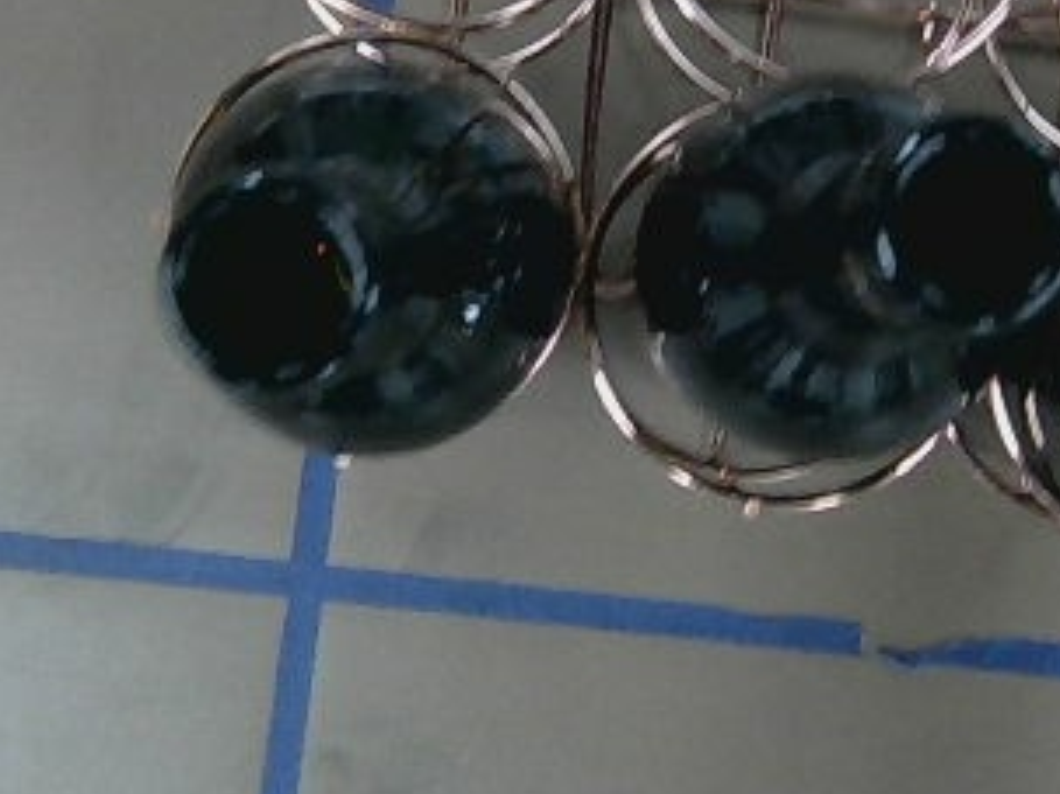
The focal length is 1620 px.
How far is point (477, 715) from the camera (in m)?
0.442
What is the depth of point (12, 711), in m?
0.436
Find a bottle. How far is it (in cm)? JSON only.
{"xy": [369, 253], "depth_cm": 19.3}
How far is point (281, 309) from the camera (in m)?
0.192
